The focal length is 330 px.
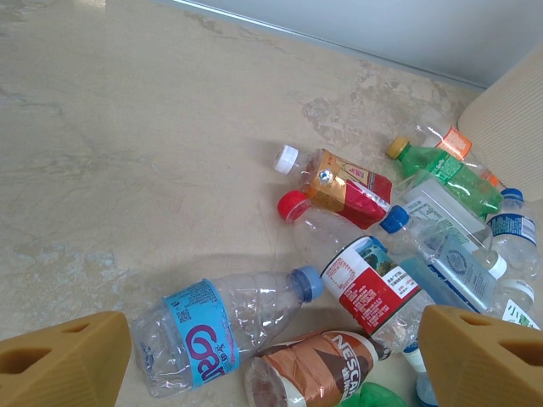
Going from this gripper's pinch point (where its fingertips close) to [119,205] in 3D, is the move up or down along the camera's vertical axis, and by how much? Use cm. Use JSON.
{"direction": "up", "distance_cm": 3.0}

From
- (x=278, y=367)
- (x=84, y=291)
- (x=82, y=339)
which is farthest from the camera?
(x=84, y=291)

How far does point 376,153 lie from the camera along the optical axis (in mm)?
473

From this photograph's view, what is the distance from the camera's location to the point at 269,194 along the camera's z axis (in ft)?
1.214

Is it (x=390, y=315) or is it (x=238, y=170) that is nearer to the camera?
(x=390, y=315)

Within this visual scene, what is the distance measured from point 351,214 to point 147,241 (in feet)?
0.687

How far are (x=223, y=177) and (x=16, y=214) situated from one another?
184mm

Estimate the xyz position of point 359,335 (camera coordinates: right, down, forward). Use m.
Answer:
(0.081, 0.119, 0.291)

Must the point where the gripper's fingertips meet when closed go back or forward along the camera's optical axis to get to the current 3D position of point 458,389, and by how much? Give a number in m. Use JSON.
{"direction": "back", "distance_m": 0.018}

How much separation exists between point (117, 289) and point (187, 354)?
8.9 centimetres

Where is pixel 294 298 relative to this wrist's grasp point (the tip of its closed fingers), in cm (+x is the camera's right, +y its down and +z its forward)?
(2.2, 4.9, 19.0)

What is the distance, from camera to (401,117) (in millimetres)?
539

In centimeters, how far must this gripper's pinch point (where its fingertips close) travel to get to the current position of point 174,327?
16.0

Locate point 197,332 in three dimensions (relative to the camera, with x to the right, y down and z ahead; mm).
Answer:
(-50, 92, 232)

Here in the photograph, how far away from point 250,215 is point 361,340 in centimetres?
15.8

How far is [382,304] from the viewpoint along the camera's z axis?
0.267 m

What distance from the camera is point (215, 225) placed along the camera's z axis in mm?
329

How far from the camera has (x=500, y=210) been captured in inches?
17.24

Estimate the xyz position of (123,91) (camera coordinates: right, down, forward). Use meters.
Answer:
(-0.156, -0.118, 0.355)

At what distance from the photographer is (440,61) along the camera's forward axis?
0.726m

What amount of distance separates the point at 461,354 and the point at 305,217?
25.4 cm

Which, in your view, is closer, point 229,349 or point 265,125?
point 229,349

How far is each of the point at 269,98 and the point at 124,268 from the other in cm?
27.8

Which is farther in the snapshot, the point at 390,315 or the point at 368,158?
the point at 368,158

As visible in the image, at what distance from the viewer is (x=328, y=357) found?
255 millimetres

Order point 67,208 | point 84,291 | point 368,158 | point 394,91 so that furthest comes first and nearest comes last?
point 394,91 → point 368,158 → point 67,208 → point 84,291

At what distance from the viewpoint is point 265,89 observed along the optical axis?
0.441 meters
